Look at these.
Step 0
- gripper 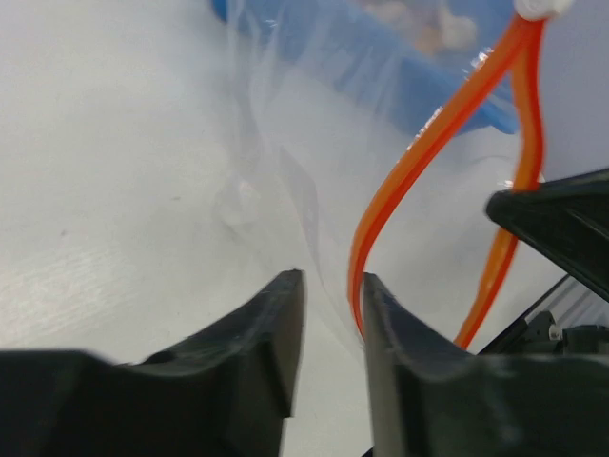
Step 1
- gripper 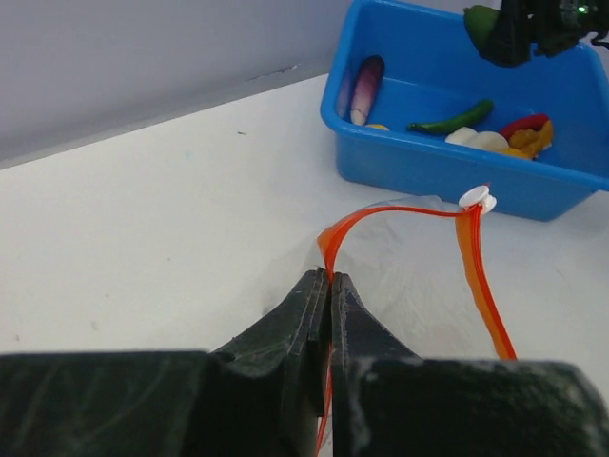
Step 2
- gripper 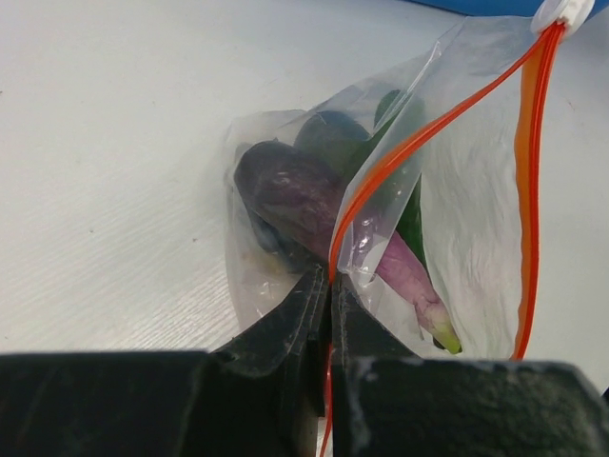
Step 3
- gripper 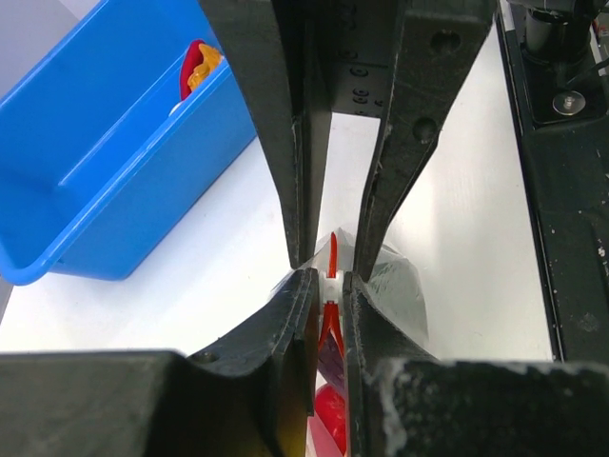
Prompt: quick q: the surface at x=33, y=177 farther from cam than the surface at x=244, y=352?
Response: Yes.

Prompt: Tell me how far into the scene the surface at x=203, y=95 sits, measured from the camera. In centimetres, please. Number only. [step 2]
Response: 34.5

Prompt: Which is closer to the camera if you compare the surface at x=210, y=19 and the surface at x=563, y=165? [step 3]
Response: surface at x=210, y=19

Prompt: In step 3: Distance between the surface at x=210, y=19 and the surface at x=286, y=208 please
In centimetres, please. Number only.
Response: 7.2

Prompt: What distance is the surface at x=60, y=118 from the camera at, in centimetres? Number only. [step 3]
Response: 63.6

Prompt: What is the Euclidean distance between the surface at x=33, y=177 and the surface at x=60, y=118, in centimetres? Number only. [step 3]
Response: 9.7

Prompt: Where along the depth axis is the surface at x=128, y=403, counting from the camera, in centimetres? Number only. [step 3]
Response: 3.3

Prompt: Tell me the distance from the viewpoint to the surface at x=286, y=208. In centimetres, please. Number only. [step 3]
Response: 16.7

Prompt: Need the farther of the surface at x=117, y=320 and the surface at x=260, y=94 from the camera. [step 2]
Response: surface at x=260, y=94

